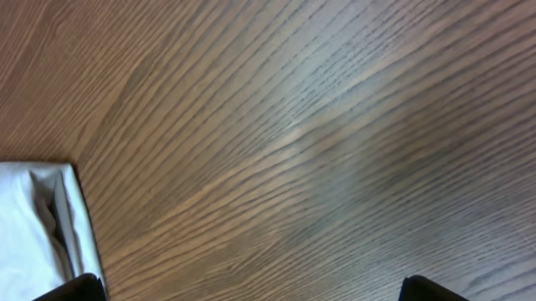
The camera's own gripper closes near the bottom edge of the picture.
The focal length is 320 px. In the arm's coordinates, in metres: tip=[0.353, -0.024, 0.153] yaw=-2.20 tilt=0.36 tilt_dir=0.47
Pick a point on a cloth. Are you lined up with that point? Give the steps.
Cloth: at (13, 253)
Going straight down, the gripper lands at: (319, 167)
Gap right in the picture ≈ -0.316 m
Gap up in the picture ≈ -0.114 m
Picture right, in the arm's axes = (cos(yaw), sin(yaw)) = (cos(-2.20), sin(-2.20)) = (-0.589, -0.808)
Picture up, in the arm's axes = (-sin(yaw), cos(yaw)) = (0.808, -0.589)
Move = gap right × picture right + gap up × picture up = -0.316 × (-0.589, -0.808) + (-0.114) × (0.808, -0.589) = (0.094, 0.322) m
Target = tip + move = (0.353, -0.024) + (0.094, 0.322) = (0.447, 0.298) m
Distance to move = √(0.094² + 0.322²) = 0.335 m
Lined up (within 0.02 m)? 0.335 ≥ 0.02, so no
